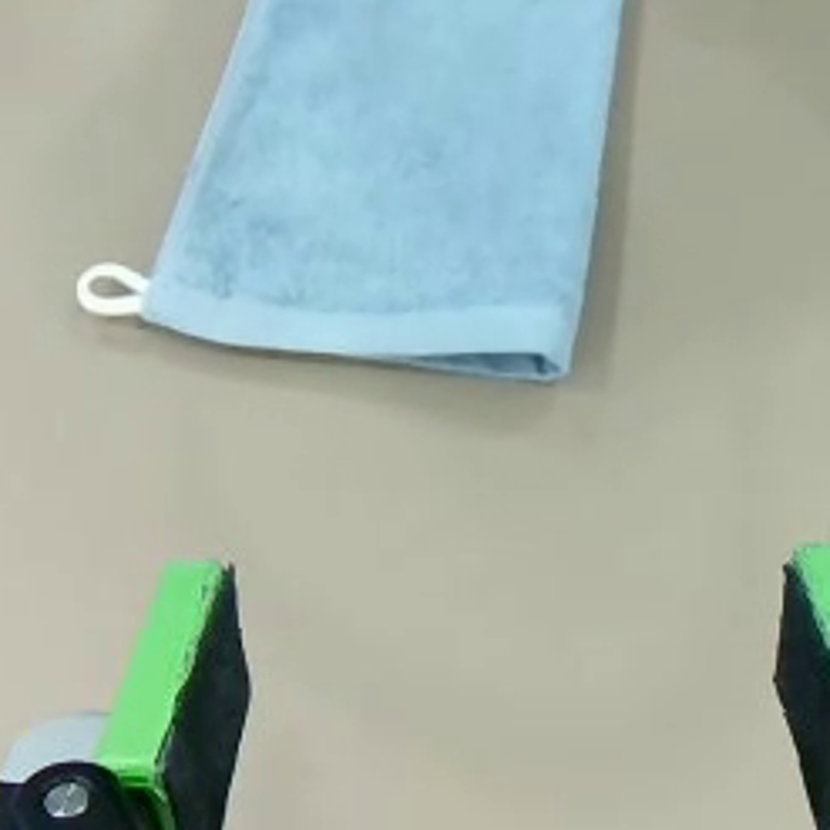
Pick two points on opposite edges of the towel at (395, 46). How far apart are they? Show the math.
Physical size: about 16.6 cm
Endpoints: (242, 26), (612, 75)
Size in pixels = sqrt((612 - 242)^2 + (75 - 26)^2) = 373 px
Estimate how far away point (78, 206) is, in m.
0.486
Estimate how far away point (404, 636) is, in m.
0.393
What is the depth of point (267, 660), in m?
0.390
